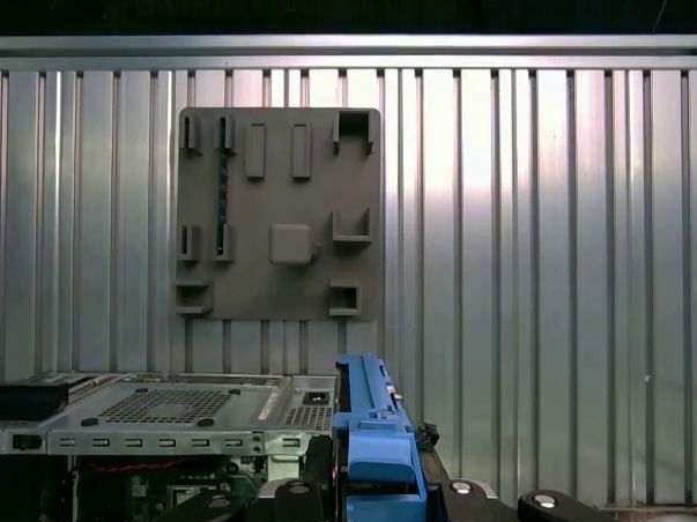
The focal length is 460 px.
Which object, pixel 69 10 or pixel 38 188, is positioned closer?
pixel 38 188

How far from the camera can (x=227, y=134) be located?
44.5cm

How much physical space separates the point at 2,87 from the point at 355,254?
0.411 metres

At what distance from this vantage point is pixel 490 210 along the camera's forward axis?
0.474 meters

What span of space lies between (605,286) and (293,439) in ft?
1.178

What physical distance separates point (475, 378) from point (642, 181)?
10.55 inches

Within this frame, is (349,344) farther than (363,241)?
Yes

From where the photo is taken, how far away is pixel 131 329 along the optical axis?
467mm

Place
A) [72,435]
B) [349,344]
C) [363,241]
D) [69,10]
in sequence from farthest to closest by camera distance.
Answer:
1. [69,10]
2. [349,344]
3. [363,241]
4. [72,435]

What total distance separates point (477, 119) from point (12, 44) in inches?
19.47

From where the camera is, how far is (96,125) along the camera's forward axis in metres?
0.472

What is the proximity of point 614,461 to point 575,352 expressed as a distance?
0.119m

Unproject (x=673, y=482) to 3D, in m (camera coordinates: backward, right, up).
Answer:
(-0.467, 0.333, -0.227)

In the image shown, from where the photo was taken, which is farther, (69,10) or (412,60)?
(69,10)

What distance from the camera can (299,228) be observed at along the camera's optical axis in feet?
1.077

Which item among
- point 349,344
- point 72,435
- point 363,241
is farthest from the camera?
point 349,344

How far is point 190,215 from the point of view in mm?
461

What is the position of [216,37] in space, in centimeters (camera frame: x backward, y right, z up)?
(-47.5, -13.8, 23.4)

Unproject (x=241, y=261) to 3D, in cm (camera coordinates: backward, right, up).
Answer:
(-46.1, -10.9, -0.1)

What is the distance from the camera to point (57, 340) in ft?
1.530

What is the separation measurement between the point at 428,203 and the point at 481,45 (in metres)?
0.176

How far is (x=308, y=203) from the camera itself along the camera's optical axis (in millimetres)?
462

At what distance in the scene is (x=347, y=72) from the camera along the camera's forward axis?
1.563ft
